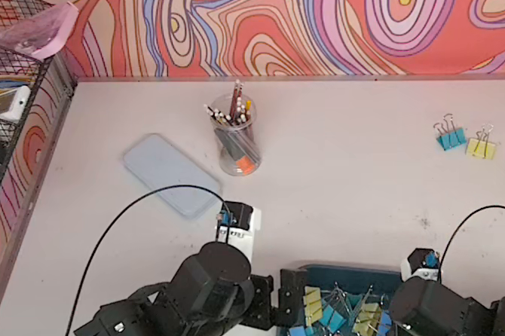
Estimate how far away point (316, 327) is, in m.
0.864
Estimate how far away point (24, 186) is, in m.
1.086
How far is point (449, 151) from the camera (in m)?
1.097
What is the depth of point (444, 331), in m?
0.583
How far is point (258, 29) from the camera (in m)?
1.164
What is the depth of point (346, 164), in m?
1.082
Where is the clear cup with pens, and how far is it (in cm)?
(232, 120), 94.8 cm
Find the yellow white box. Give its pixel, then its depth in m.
(7, 97), 0.756 m
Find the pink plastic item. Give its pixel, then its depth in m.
(41, 35), 0.786 m
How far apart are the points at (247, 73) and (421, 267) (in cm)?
68.7
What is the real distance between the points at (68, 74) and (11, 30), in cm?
35.4
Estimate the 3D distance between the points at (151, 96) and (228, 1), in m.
0.303
